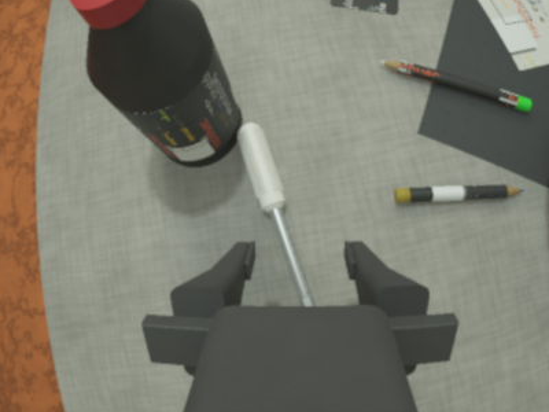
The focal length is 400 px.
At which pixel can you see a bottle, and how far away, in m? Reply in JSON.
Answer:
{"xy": [155, 62], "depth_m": 0.153}

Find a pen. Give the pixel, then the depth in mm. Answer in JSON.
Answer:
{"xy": [453, 192], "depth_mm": 234}

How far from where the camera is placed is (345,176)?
25.3cm

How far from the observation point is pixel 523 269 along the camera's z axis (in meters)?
0.23

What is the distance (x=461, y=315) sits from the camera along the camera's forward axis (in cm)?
22.8

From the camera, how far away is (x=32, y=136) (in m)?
1.15

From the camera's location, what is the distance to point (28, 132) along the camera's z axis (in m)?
1.15

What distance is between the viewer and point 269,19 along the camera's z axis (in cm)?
28.2

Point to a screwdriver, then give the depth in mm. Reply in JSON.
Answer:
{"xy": [272, 201], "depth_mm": 238}

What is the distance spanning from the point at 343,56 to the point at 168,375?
0.25m

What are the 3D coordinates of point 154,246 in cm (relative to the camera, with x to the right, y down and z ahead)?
(-8.0, 2.7, 25.6)

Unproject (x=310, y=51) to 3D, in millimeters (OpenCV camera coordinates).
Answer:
(26, -112, 273)

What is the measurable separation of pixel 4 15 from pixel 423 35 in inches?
69.50

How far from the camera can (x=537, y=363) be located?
0.21 meters

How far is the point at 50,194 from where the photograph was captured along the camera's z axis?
0.27 m
